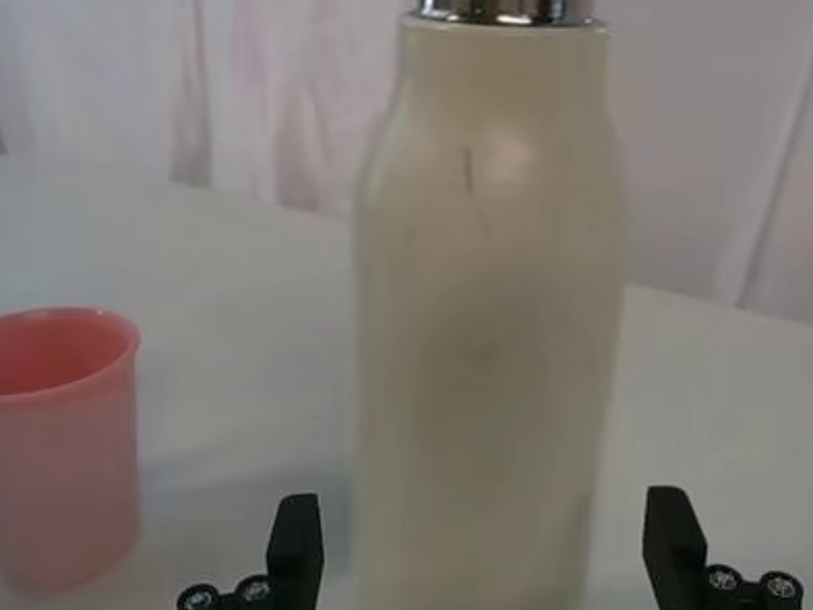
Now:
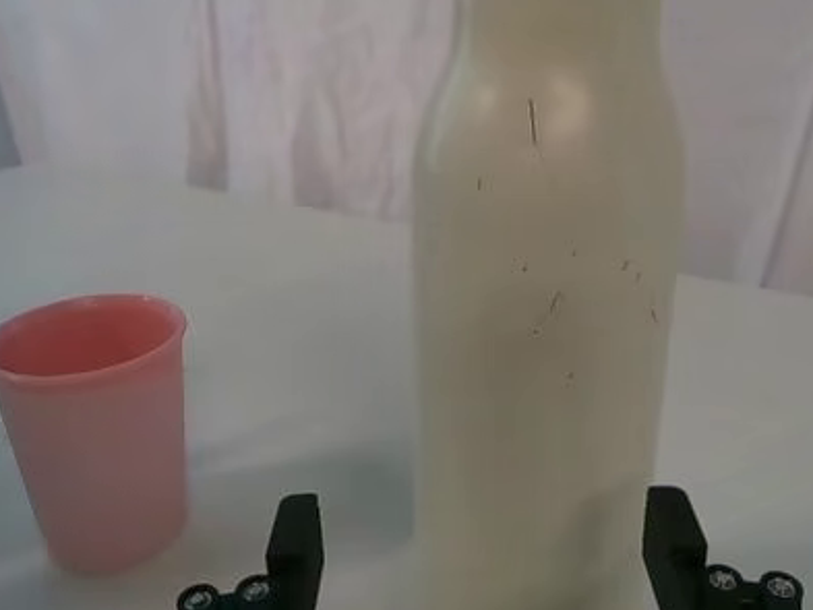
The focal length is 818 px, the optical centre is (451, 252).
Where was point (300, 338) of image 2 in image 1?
[270, 346]
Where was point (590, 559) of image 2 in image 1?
[524, 606]
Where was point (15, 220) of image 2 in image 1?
out of view
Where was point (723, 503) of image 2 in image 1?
hidden
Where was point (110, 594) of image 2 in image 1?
out of view
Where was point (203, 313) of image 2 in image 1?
[174, 317]
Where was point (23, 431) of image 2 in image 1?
out of view
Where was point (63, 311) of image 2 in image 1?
[17, 323]
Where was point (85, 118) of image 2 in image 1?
[69, 109]
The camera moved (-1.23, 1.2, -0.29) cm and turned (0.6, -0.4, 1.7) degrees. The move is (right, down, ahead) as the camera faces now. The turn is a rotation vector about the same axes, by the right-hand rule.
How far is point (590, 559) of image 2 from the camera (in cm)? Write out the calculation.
Same point in image 1: (524, 606)
Lens distortion: small
Without the rotation = (524, 606) rotated by (-0.6, 0.4, -1.7) degrees = (541, 614)
Shift in y = 614 - 559 = 55 px
Pixels from centre = 614 - 252 = 362 px
Depth = (focal length * move down - pixels from centre * move ahead) / shift = (818 * 1.2 - 362 * (-0.29)) / 55 = (981.6 - (-104.98)) / 55 = 1086.58 / 55 = 19.8 cm
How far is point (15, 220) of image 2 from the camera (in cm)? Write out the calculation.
Same point in image 1: out of view, so can't triangulate
Estimated depth ≈ 67.5 cm
